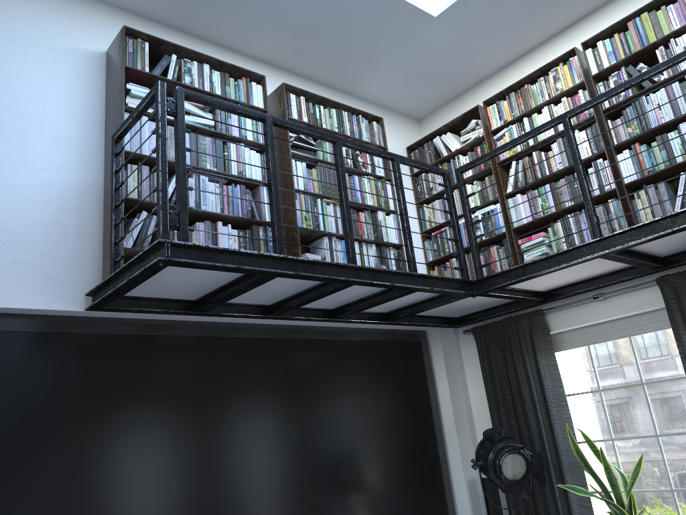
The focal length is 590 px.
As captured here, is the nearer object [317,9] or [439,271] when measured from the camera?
[317,9]

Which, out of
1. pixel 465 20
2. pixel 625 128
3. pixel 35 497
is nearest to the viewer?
pixel 35 497

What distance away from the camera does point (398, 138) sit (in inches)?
221

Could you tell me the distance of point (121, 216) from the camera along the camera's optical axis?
322cm

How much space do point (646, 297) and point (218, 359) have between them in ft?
9.53

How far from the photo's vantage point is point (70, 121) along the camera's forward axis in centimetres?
352

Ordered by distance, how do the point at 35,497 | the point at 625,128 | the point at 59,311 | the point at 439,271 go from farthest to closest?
1. the point at 439,271
2. the point at 625,128
3. the point at 59,311
4. the point at 35,497

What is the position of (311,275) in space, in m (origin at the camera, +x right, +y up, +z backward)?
(-0.16, -0.22, -3.09)

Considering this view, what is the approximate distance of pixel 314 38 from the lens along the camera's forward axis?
456cm

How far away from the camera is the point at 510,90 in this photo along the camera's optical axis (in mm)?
4867

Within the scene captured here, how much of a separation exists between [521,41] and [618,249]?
2308 millimetres

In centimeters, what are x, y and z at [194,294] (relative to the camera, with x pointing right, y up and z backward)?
(-86, -35, -344)

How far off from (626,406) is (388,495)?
5.92 feet

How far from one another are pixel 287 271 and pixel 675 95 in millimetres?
2792

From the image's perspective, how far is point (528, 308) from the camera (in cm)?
471

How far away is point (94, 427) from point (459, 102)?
4.10 metres

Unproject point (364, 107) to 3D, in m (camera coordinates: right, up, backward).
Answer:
(0.19, 1.15, -5.42)

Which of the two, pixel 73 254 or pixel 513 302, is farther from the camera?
pixel 513 302

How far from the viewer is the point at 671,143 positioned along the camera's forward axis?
12.5 ft

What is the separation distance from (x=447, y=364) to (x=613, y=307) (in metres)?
1.43

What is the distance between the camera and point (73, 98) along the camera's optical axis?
3.58 meters

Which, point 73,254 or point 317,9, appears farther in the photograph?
point 317,9

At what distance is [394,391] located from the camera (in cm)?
467
